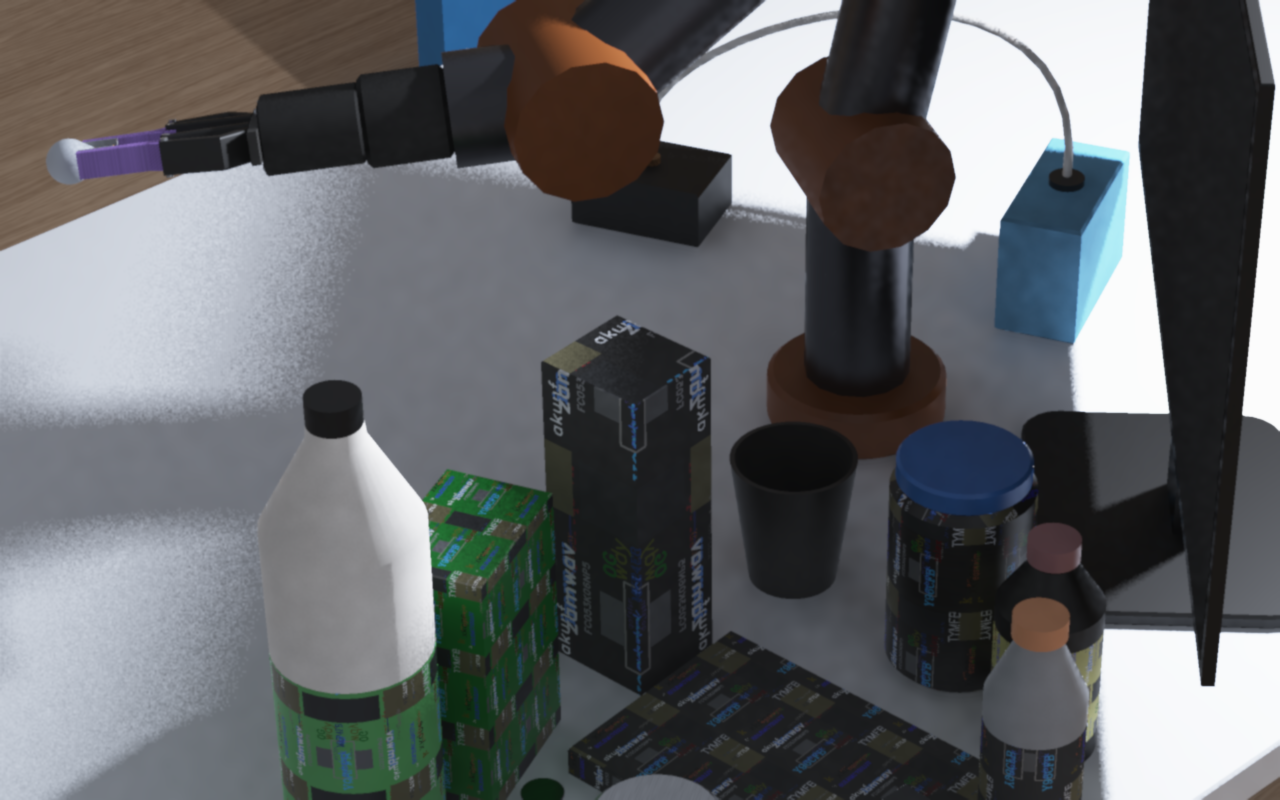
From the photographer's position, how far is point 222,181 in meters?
2.48

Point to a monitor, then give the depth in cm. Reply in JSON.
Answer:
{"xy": [1202, 355], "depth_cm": 182.0}

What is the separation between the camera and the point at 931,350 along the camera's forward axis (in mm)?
2205

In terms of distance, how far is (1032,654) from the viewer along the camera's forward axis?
5.718 feet

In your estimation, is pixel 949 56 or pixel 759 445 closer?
pixel 759 445

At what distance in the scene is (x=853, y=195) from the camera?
2.05 m

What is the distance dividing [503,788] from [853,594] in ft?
0.93

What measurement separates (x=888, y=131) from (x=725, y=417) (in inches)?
10.32

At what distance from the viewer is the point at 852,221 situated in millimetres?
2065

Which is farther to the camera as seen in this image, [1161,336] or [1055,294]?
[1055,294]

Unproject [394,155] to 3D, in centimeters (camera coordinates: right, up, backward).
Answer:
(-14.3, 14.2, -193.7)

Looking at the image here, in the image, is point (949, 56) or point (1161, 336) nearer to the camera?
point (1161, 336)

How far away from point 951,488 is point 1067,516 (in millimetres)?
225

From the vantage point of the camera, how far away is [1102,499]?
2.10 metres

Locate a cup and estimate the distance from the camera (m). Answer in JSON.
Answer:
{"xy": [793, 505], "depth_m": 1.986}

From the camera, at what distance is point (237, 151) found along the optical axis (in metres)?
1.91

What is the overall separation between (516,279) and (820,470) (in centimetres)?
38.6

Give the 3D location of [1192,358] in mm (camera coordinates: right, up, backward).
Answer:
(311, 23, -1874)

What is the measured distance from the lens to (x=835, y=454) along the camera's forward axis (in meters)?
2.04
